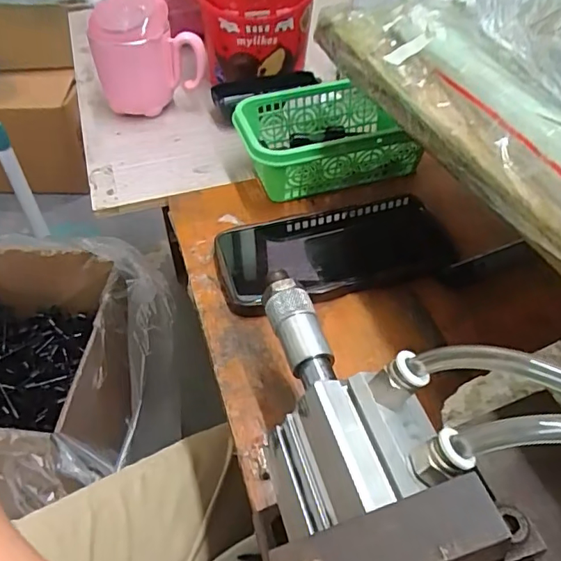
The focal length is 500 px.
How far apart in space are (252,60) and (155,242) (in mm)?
945

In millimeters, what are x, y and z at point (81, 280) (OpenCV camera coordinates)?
(-328, 0, 794)

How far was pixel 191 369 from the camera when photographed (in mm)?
995

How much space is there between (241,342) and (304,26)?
0.360 metres

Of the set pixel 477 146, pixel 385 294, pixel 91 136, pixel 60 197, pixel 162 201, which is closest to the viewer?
pixel 477 146

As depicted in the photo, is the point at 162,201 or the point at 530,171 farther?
the point at 162,201

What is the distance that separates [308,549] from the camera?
6.25 inches

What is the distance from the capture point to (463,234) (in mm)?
393

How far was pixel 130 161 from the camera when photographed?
18.35 inches

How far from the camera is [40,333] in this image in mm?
808

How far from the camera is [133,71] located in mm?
518

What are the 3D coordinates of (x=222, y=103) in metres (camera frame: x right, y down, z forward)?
(-0.061, -0.183, 0.511)

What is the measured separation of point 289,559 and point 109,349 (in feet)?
1.857

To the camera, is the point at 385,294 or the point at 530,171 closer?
the point at 530,171

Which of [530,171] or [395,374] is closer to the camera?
[395,374]

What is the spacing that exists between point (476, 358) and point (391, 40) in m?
0.212

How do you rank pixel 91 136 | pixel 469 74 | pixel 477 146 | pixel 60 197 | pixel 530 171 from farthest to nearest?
1. pixel 60 197
2. pixel 91 136
3. pixel 469 74
4. pixel 477 146
5. pixel 530 171

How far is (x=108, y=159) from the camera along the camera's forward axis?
18.31 inches

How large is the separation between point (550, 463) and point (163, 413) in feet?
1.600

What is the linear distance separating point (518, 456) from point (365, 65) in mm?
222

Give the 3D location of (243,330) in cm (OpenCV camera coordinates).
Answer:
(-2.5, 3.4, 33.2)

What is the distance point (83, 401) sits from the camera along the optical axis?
665 millimetres

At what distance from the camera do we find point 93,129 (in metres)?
0.503
